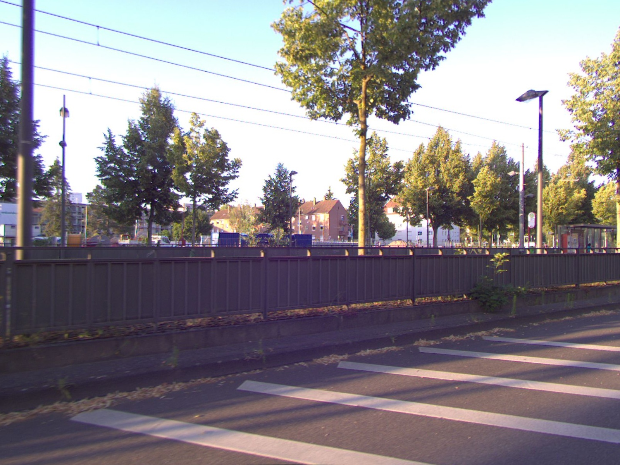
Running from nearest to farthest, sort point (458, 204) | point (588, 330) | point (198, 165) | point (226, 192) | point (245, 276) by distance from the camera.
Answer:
point (245, 276), point (588, 330), point (198, 165), point (226, 192), point (458, 204)

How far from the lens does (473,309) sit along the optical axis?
747cm

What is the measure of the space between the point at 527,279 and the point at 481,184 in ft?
69.4

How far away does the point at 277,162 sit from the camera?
105 ft

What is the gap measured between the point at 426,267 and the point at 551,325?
2.38 m

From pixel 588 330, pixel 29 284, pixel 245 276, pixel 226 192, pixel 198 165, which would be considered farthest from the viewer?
pixel 226 192

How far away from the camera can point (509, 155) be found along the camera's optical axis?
4601 cm

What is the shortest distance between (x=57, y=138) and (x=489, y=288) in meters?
14.7

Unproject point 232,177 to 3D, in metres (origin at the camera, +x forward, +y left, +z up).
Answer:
(17.47, 3.60, 2.45)

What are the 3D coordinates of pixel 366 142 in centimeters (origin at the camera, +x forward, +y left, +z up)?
(682, -99, 153)

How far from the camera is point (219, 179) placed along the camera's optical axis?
17.0 metres

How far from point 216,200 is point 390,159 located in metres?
9.91

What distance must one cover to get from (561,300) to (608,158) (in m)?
7.00

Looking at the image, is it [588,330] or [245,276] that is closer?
[245,276]

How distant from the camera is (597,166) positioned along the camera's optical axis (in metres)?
12.2

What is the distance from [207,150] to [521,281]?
1205 cm

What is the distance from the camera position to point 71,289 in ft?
13.1

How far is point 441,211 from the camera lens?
42422 mm

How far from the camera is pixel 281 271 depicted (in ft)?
17.6

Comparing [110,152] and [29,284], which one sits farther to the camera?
[110,152]

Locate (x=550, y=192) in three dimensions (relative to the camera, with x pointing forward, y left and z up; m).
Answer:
(32.52, -19.88, 3.21)

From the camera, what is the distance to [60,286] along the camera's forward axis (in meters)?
3.89

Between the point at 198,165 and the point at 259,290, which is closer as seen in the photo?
the point at 259,290
